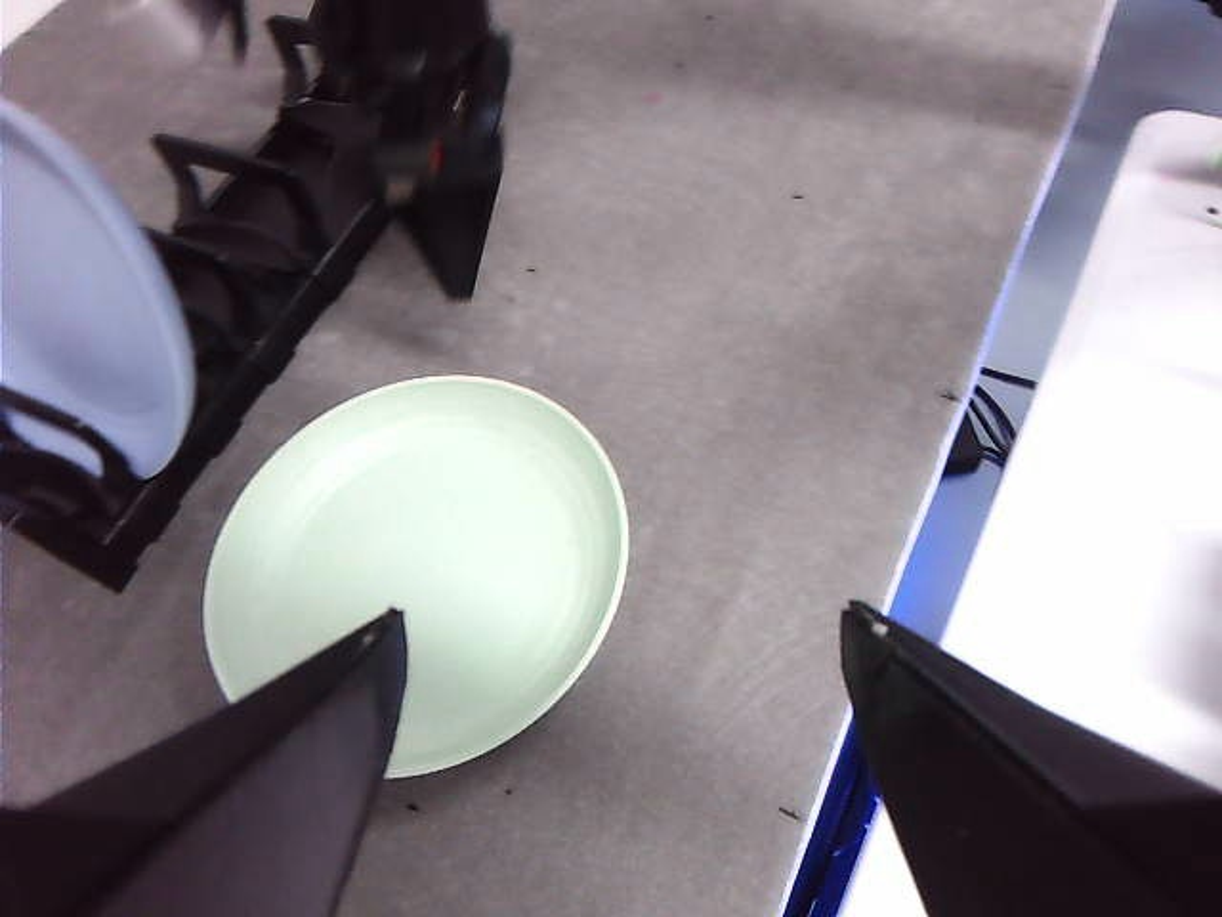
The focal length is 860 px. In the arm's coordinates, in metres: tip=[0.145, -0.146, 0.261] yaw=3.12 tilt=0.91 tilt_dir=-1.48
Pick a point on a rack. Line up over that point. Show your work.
Rack: pixel (384, 138)
Where the gripper would land: (723, 855)
Offset right in the picture ≈ -0.124 m
Offset up in the picture ≈ 0.280 m
Picture right, in the arm's axes = (cos(yaw), sin(yaw)) = (cos(3.12), sin(3.12)) = (-1.000, 0.022)
Picture up, in the arm's axes = (-sin(yaw), cos(yaw)) = (-0.022, -1.000)
Move = offset right × picture right + offset up × picture up = -0.124 × (-1.000, 0.022) + 0.280 × (-0.022, -1.000) = (0.118, -0.283) m
Goal = tip + move = (0.145, -0.146) + (0.118, -0.283) = (0.263, -0.429) m
Distance to move = √(0.118² + (-0.283)²) = 0.307 m
Lined up to begin with (within 0.02 m)? 0.307 ≥ 0.02, so no
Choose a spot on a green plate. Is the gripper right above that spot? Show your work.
Green plate: pixel (455, 501)
Where the gripper would land: (723, 855)
Offset right in the picture ≈ -0.125 m
Offset up in the picture ≈ 0.166 m
Picture right, in the arm's axes = (cos(yaw), sin(yaw)) = (cos(3.12), sin(3.12)) = (-1.000, 0.022)
Picture up, in the arm's axes = (-sin(yaw), cos(yaw)) = (-0.022, -1.000)
Move = offset right × picture right + offset up × picture up = -0.125 × (-1.000, 0.022) + 0.166 × (-0.022, -1.000) = (0.121, -0.169) m
Goal = tip + move = (0.145, -0.146) + (0.121, -0.169) = (0.266, -0.315) m
Distance to move = √(0.121² + (-0.169)²) = 0.208 m
Lined up (within 0.02 m)? 0.208 ≥ 0.02, so no
